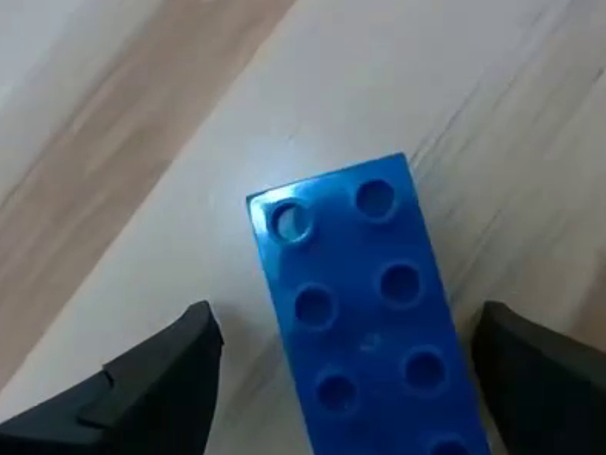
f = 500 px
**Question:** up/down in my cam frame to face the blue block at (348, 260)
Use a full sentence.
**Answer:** It has to go up to point at the blue block.

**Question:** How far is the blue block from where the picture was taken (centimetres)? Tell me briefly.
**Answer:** It's 8.6 cm away.

